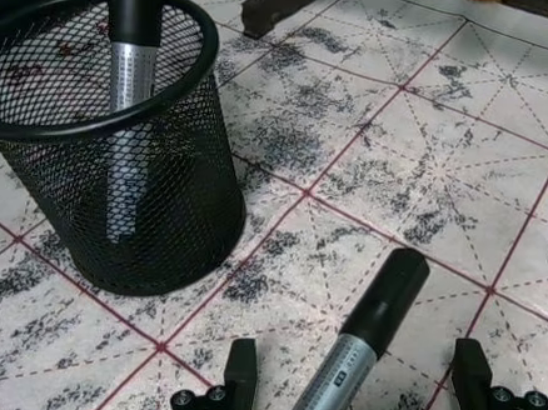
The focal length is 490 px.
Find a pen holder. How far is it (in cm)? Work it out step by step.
Pixel: (167, 220)
Edges: (35, 7), (229, 252)
Size in pixels = √((229 − 35)² + (252 − 7)²) = 313 px
Physical size ≈ 12.7 cm
Distance = focal length × physical size ÷ size in pixels = 490 × 12.7 ÷ 313 = 19.9 cm
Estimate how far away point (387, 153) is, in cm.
26.7
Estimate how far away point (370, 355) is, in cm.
18.1
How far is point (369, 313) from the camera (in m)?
0.19
